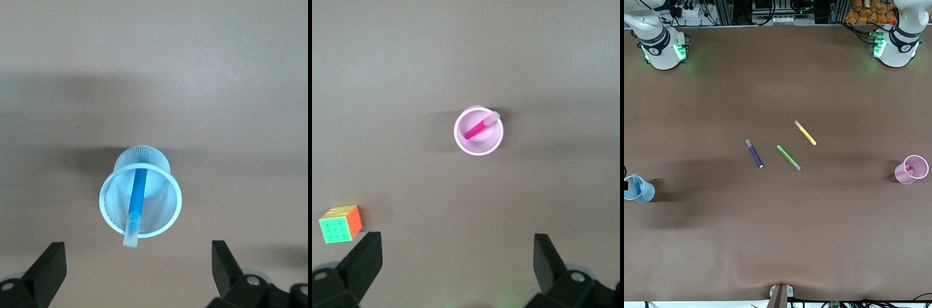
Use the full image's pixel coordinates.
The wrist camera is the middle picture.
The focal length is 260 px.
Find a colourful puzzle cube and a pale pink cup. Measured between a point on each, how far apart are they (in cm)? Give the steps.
Colourful puzzle cube: pixel (341, 223), depth: about 56.1 cm
Pale pink cup: pixel (478, 131), depth: about 51.6 cm
Difference across the image: about 35.9 cm
Depth difference = 56.1 - 51.6 = 4.5 cm
Straight-line distance = sqrt(difference across the image^2 + depth difference^2) = sqrt(35.9^2 + 4.5^2) = 36.2 cm
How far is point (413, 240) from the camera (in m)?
0.639
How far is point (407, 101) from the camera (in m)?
0.559
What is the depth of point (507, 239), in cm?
64.3
